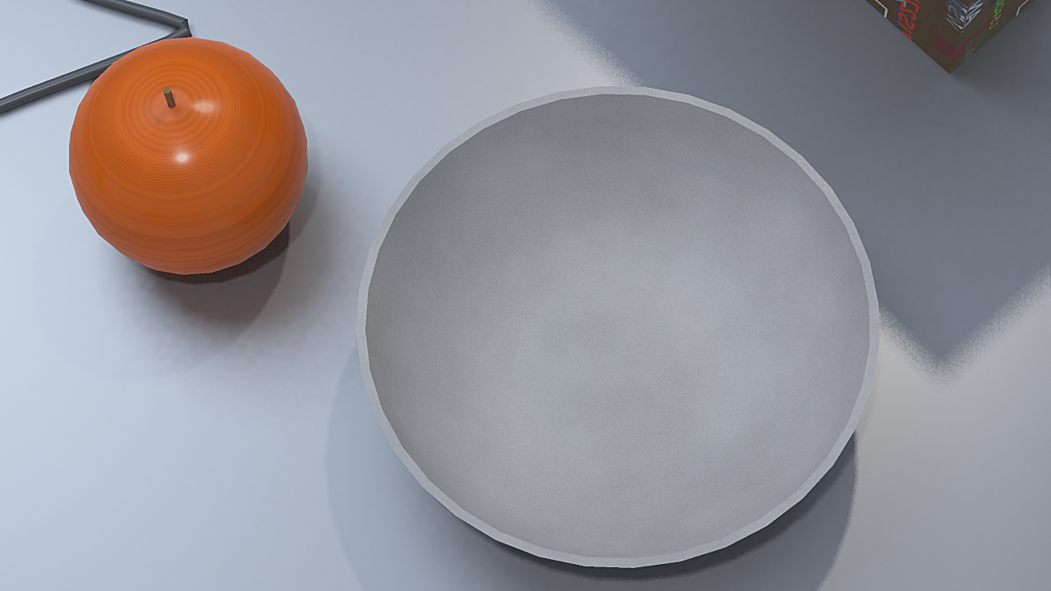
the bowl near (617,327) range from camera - 84.9 centimetres
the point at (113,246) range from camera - 83.4 centimetres
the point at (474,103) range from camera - 88.9 centimetres
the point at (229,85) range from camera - 81.5 centimetres
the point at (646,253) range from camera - 85.9 centimetres
